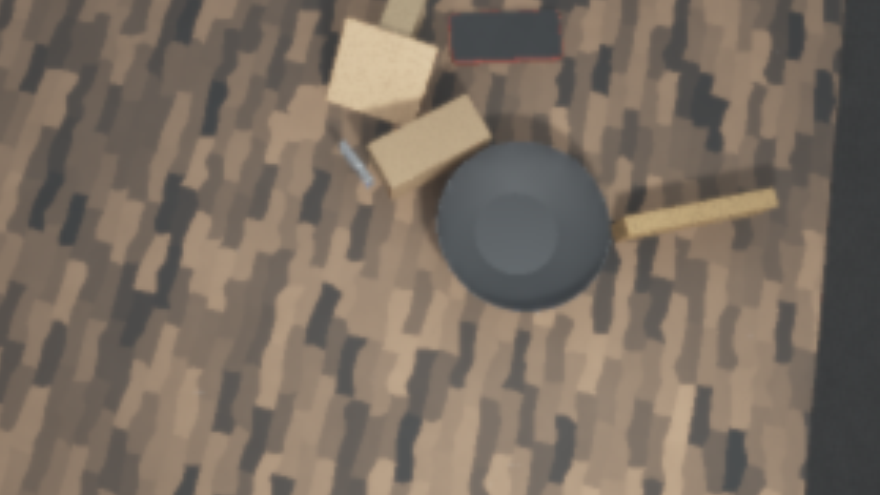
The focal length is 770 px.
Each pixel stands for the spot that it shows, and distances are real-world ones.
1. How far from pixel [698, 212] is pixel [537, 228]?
~7 inches
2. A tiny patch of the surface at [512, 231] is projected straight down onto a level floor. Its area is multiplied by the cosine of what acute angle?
~0 deg
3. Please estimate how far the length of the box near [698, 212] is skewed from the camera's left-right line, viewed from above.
~12 deg
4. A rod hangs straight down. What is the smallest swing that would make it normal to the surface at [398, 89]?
~40 deg
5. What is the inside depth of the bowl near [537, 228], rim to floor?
~2 inches
